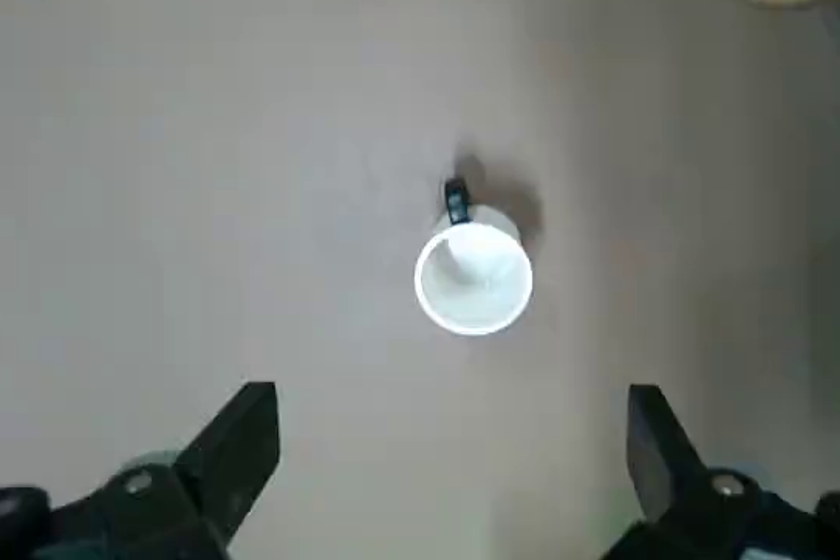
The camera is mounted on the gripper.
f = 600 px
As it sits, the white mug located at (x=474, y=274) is 2.9in tall.
